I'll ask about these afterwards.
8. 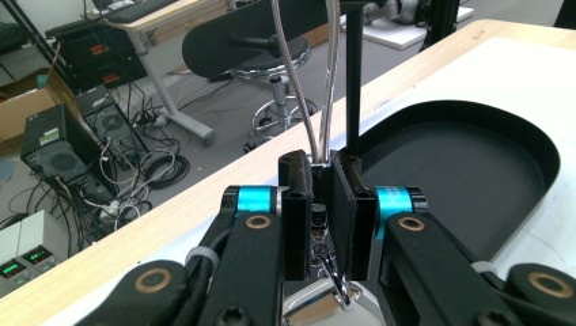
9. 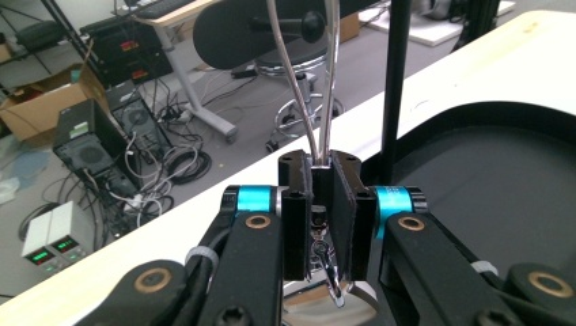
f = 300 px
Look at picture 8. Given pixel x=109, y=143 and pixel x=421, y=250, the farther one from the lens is pixel x=109, y=143.
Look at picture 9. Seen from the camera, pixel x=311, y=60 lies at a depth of 103 centimetres.
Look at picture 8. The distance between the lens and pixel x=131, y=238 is 33 centimetres.
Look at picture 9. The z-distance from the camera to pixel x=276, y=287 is 5 centimetres.
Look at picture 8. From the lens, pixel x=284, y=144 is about 40 centimetres away.
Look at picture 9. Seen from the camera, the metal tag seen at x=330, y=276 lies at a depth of 9 centimetres.
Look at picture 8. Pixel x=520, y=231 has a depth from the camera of 24 centimetres.
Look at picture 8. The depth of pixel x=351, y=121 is 27 centimetres.
